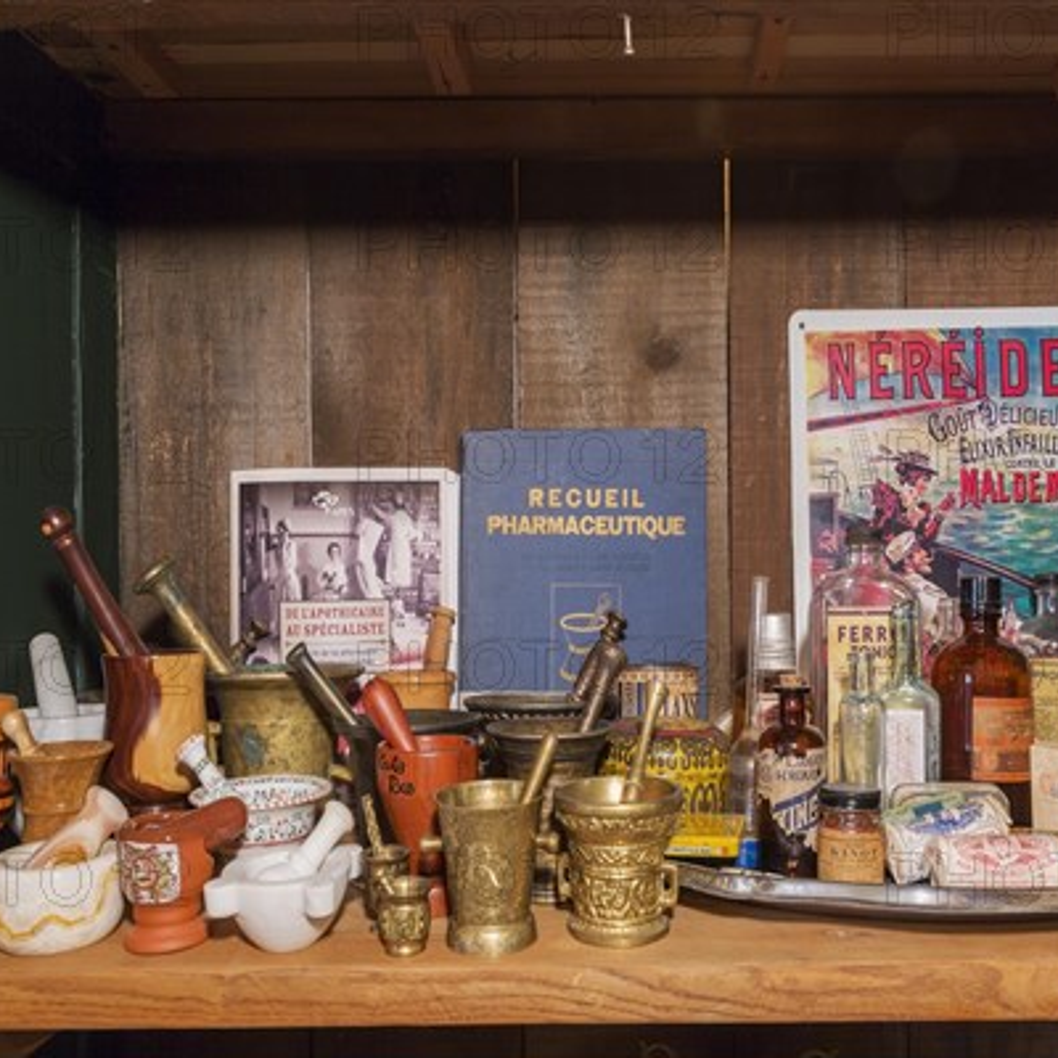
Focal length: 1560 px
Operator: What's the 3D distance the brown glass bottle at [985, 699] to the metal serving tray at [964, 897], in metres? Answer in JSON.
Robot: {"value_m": 0.20}
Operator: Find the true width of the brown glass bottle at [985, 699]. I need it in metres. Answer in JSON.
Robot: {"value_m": 0.07}
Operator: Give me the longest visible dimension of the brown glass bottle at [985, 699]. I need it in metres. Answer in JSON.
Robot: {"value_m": 0.21}
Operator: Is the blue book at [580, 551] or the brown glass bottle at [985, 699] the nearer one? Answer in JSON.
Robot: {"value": "brown glass bottle"}
